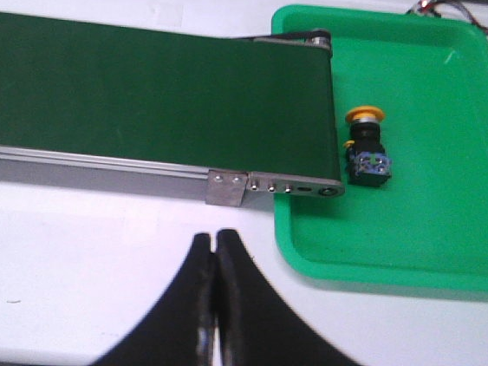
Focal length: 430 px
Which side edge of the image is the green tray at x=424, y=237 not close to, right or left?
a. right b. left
b

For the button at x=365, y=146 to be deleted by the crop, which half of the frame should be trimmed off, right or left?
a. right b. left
a

